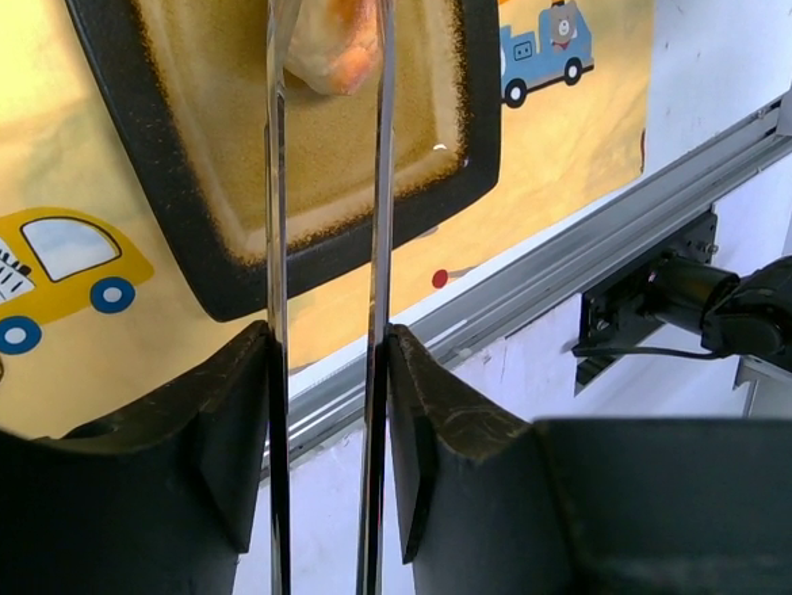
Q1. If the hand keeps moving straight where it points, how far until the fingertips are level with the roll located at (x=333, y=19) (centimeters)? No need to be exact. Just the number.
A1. 13

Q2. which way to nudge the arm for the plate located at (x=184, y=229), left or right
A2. left

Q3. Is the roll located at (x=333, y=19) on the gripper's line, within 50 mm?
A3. Yes.

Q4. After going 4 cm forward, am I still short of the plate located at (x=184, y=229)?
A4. Yes.

